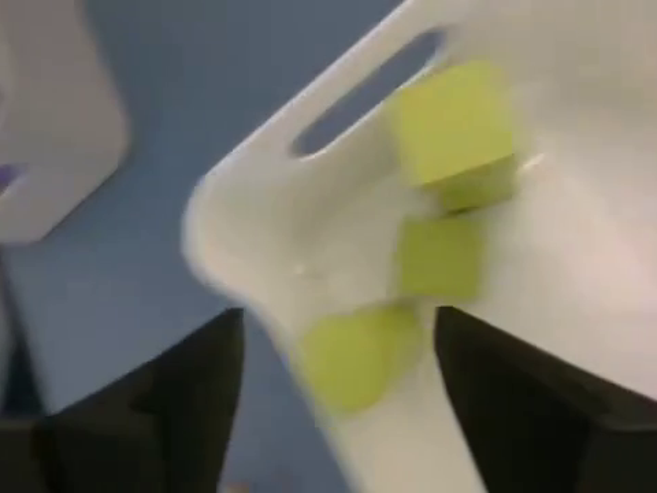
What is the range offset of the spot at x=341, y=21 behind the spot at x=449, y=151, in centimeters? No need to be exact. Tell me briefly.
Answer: 8 cm behind.
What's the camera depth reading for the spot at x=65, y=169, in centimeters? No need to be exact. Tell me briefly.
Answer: Close to 23 cm.
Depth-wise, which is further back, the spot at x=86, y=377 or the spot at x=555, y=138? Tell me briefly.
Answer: The spot at x=86, y=377 lies farther out.
